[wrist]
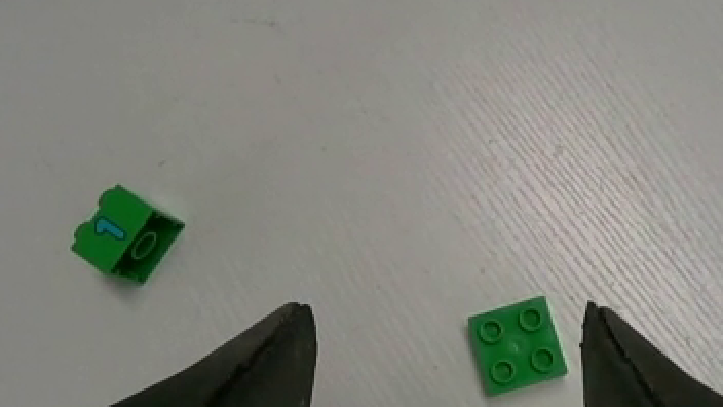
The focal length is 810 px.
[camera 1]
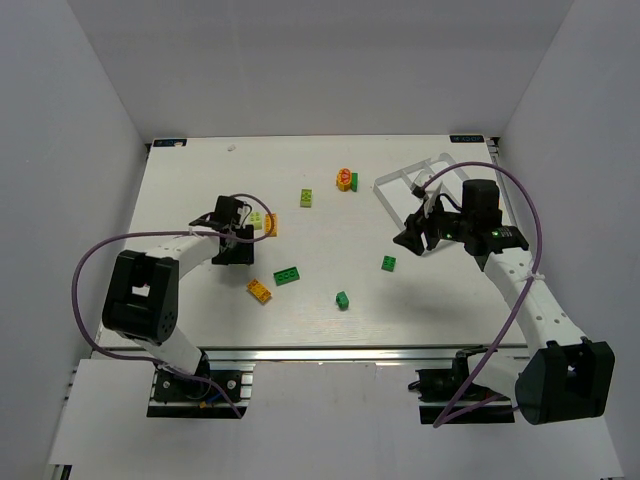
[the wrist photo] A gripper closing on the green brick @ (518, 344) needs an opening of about 32 mm.
